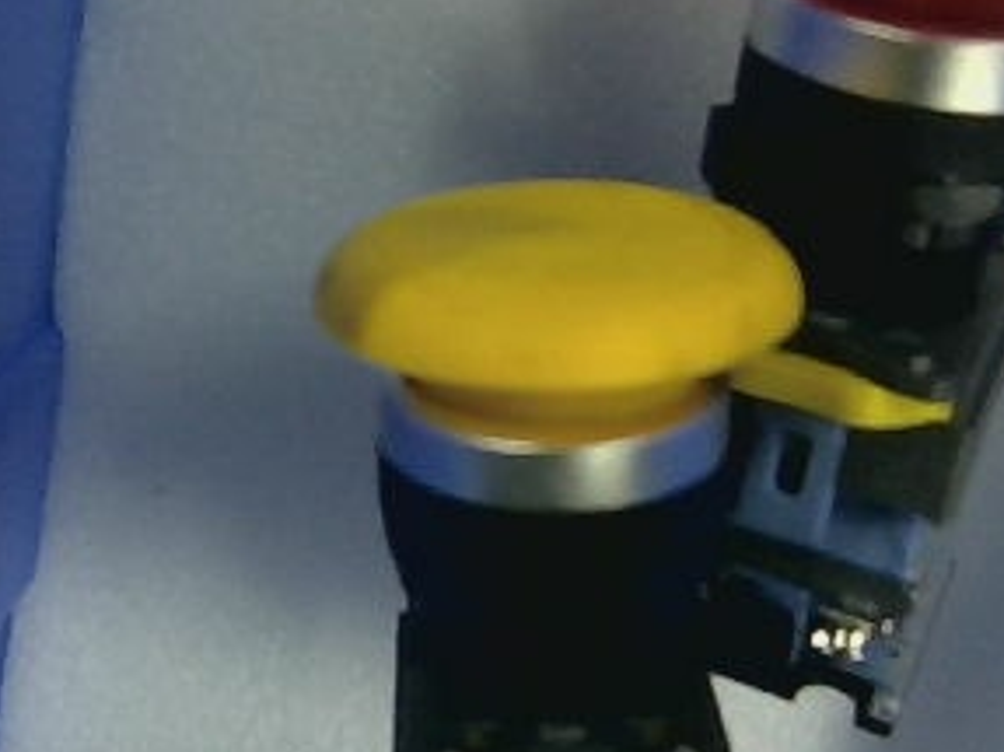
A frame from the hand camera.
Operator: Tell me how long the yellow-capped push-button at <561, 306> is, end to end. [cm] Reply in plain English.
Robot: The true length of the yellow-capped push-button at <561, 306>, not its pixel size, is 4.0 cm.
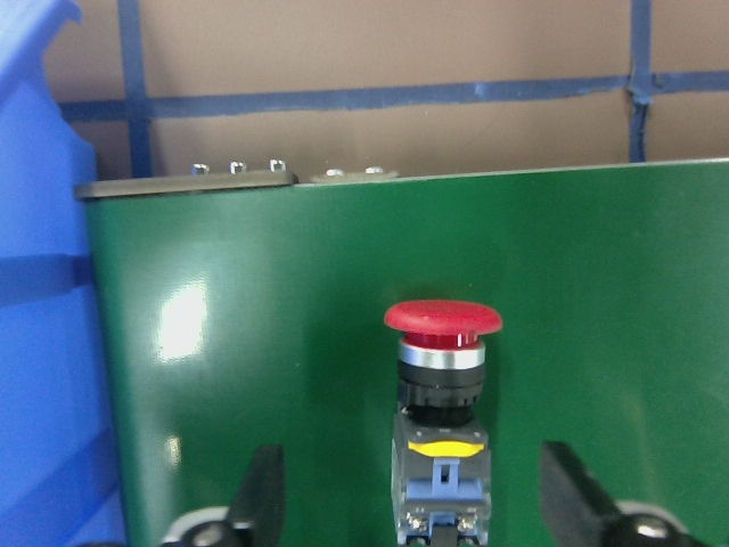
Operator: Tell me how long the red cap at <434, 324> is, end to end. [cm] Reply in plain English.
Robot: The true length of the red cap at <434, 324>, not its pixel size, is 4.2 cm.
